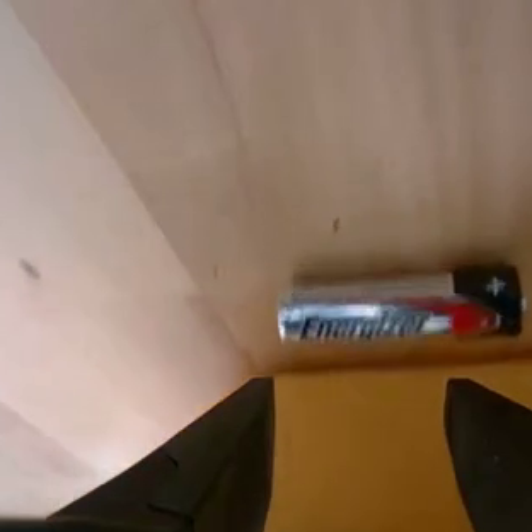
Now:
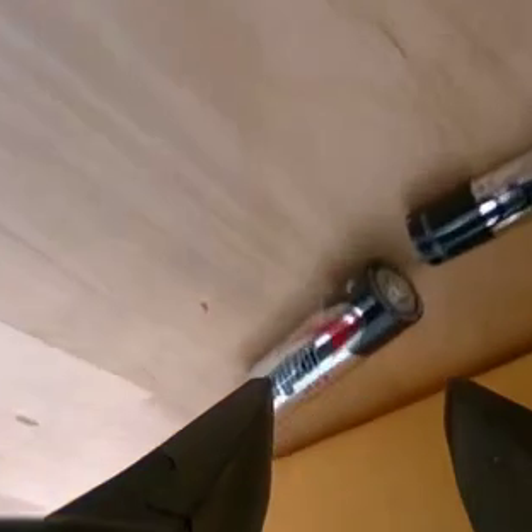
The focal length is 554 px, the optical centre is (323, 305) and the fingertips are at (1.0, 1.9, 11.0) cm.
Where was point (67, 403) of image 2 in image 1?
[96, 267]
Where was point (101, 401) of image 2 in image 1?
[141, 281]
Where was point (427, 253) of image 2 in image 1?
out of view
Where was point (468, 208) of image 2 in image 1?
out of view
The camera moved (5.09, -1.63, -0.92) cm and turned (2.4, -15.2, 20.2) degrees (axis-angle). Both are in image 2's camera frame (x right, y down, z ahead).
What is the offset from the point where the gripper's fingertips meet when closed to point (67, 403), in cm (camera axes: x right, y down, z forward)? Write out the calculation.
In image 1: (96, 267)
Lens distortion: small
With the camera's turn undone = (96, 267) rotated by (-2.4, 15.2, -20.2) degrees = (256, 342)
Shift in x = 256 − 67 = 189 px
Pixels from centre = 256 − 323 = -67 px
Depth = (focal length × move right − pixels from centre × move ahead) / shift = (554 × 5.09 − (-67) × (-0.92)) / 189 = (2819.86 − 61.64) / 189 = 2758.22 / 189 = 14.6 cm
Right of the camera = (x − centre x) × depth / focal length = (67 − 323) × 14.6 / 554 = -6.7 cm
Down from the camera = (y − centre y) × depth / focal length = (403 − 305) × 14.6 / 554 = 2.6 cm
From the fingertips = (right, down, depth) − fingertips = (-6.7, 2.6, 14.6) − (1.0, 1.9, 11.0) = (-7.7, 0.7, 3.6) cm
Would the fingertips close on that exact spot? no
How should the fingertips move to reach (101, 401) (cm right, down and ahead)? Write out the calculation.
In image 1: (141, 281)
Lens distortion: small
With the camera's turn undone = (141, 281) rotated by (-2.4, 15.2, -20.2) degrees = (298, 341)
Shift in x = 298 − 101 = 197 px
Pixels from centre = 298 − 323 = -25 px
Depth = (focal length × move right − pixels from centre × move ahead) / shift = (554 × 5.09 − (-25) × (-0.92)) / 197 = (2819.86 − 23) / 197 = 2796.86 / 197 = 14.2 cm
Right of the camera = (x − centre x) × depth / focal length = (101 − 323) × 14.2 / 554 = -5.7 cm
Down from the camera = (y − centre y) × depth / focal length = (401 − 305) × 14.2 / 554 = 2.5 cm
From the fingertips = (right, down, depth) − fingertips = (-5.7, 2.5, 14.2) − (1.0, 1.9, 11.0) = (-6.7, 0.6, 3.2) cm
Would the fingertips close on that exact spot? no
